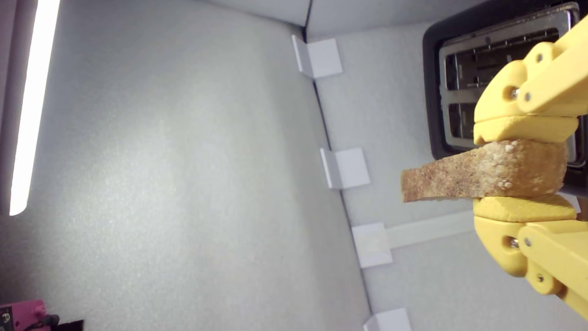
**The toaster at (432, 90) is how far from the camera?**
62.0 centimetres

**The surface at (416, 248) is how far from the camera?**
66.6 centimetres

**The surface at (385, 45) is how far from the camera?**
75.2 centimetres

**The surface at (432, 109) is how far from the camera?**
63.3 centimetres

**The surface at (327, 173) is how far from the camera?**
63.8 centimetres

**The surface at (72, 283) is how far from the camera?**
38.4 centimetres

